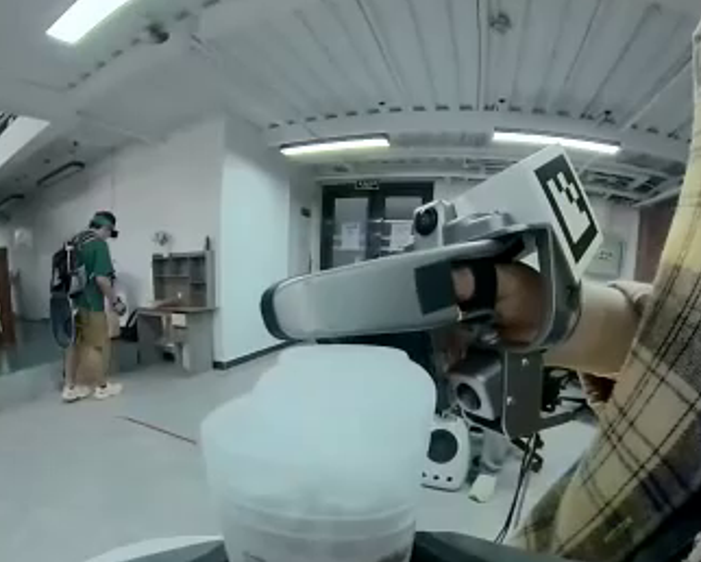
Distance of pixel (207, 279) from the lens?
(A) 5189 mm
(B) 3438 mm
(B) 3438 mm
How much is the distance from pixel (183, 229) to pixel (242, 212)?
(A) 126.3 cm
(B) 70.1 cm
(B) 70.1 cm
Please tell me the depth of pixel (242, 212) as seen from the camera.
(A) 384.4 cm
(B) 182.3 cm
(A) 384.4 cm
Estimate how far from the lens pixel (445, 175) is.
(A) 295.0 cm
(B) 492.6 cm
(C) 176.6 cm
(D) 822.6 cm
(B) 492.6 cm
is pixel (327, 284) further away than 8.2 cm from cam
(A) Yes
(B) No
(A) Yes
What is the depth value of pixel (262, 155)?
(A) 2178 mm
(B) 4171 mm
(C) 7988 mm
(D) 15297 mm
(B) 4171 mm
